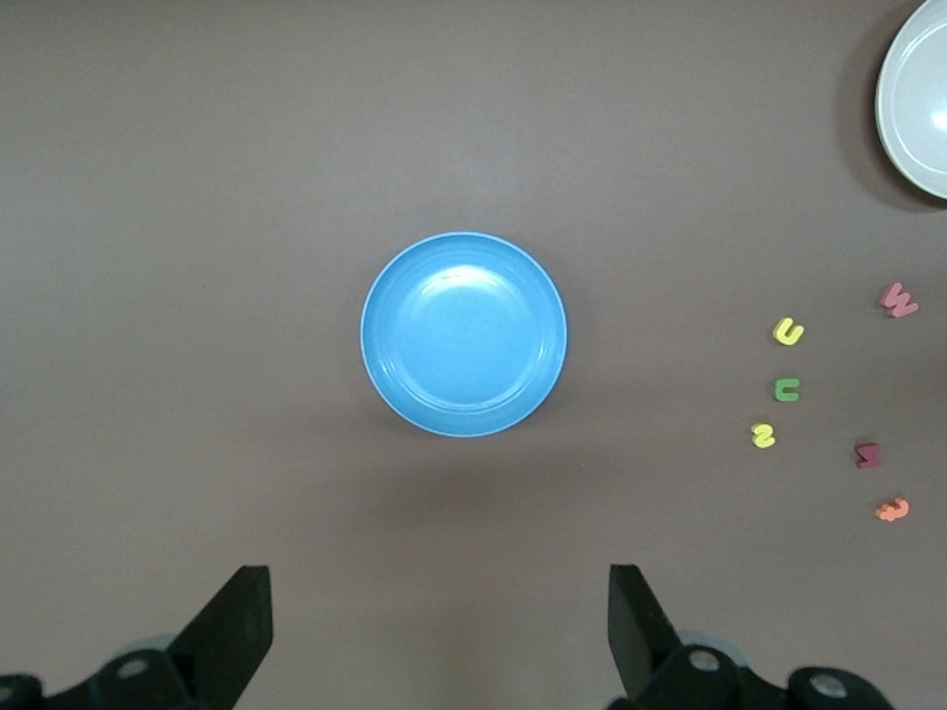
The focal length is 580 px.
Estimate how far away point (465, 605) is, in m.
0.62
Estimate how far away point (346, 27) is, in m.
0.53
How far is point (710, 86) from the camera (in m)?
0.54
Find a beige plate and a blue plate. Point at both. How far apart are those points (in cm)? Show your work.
Beige plate: pixel (918, 104), depth ≈ 53.2 cm
Blue plate: pixel (462, 335), depth ≈ 56.9 cm
Difference across the image ≈ 47.8 cm
Depth difference = 56.9 - 53.2 = 3.7 cm
Distance = √(difference across the image² + depth difference²) = √(47.8² + 3.7²) = 47.9 cm
